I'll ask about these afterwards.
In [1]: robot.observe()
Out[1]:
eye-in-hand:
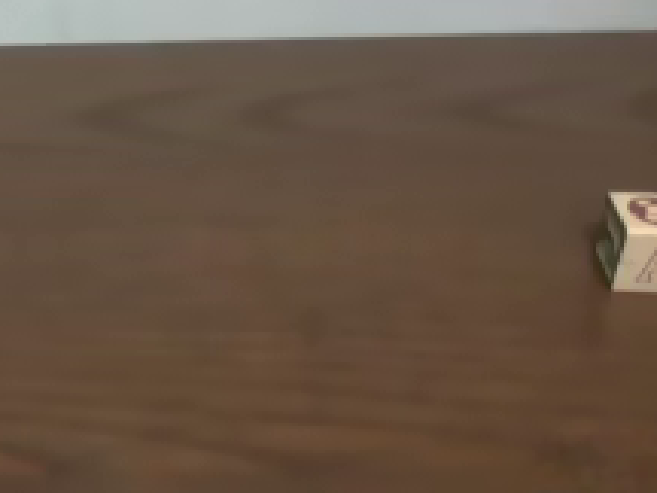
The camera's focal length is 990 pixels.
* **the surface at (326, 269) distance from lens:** 16.4 in
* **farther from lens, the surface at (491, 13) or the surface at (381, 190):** the surface at (491, 13)
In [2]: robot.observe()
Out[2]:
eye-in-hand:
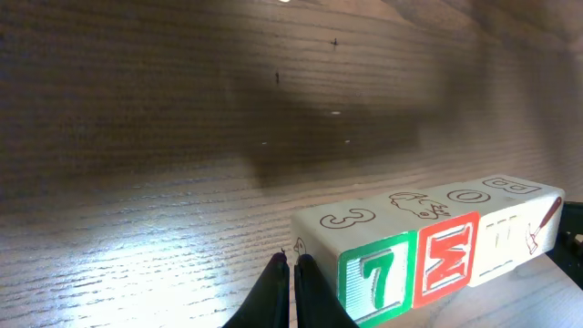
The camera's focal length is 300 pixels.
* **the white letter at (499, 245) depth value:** 4.4 in
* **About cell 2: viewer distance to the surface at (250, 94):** 5.3 in
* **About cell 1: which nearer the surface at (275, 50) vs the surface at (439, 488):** the surface at (439, 488)
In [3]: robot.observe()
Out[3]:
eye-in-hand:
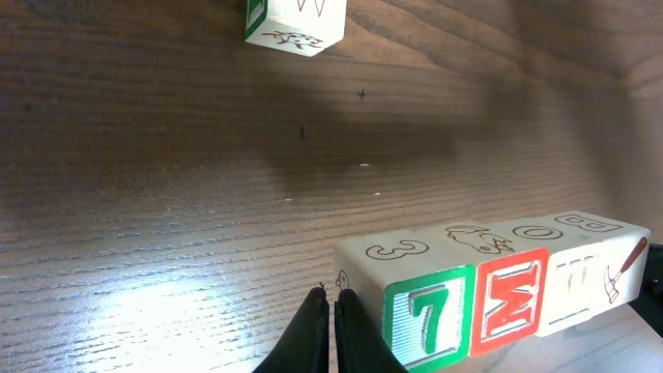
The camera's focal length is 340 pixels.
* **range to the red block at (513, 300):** 3.9 in
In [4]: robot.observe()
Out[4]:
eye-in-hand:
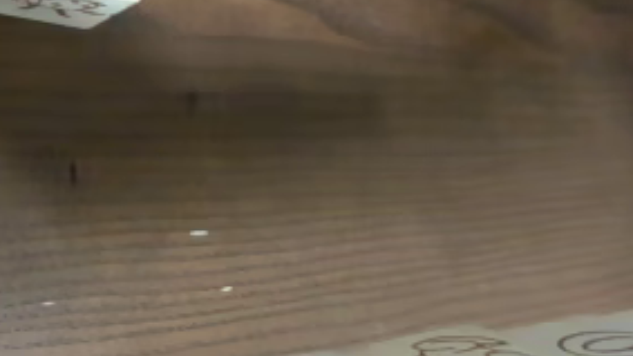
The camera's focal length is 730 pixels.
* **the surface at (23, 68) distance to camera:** 6.4 in
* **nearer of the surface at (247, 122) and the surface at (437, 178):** the surface at (247, 122)
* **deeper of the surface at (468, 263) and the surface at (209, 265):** the surface at (468, 263)
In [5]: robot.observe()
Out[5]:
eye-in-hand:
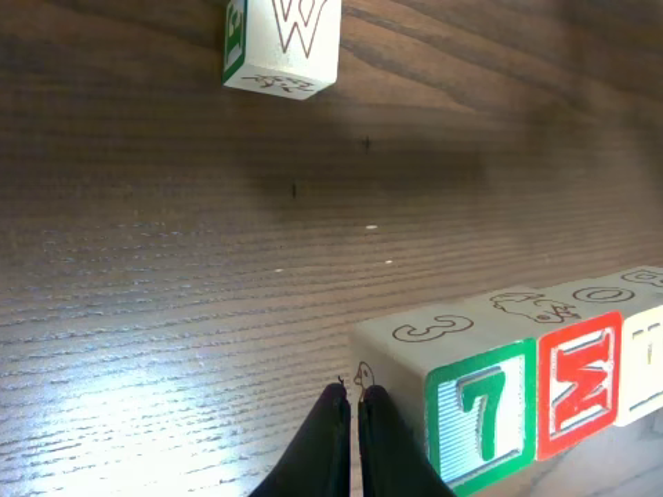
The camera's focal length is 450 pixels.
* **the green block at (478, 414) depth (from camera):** 3.3 in
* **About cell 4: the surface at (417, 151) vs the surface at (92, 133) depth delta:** 2.9 in
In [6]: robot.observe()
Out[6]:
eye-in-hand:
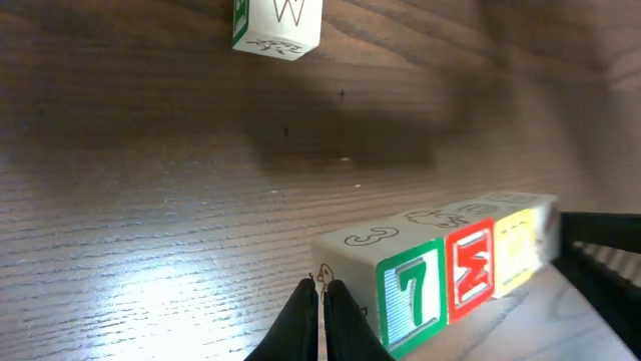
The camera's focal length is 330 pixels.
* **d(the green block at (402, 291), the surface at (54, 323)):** 5.4 in
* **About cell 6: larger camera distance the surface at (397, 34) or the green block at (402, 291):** the surface at (397, 34)
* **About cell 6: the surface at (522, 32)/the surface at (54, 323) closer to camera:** the surface at (54, 323)
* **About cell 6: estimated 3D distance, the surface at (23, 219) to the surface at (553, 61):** 14.2 in
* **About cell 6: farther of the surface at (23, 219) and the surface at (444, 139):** the surface at (444, 139)
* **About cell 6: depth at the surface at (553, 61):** 10.7 in
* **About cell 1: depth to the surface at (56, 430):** 12.9 in
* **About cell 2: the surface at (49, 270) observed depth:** 4.2 in
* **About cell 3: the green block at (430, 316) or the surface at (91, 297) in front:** the green block at (430, 316)
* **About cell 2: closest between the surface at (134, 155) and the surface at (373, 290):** the surface at (373, 290)
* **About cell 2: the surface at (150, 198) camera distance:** 4.7 in
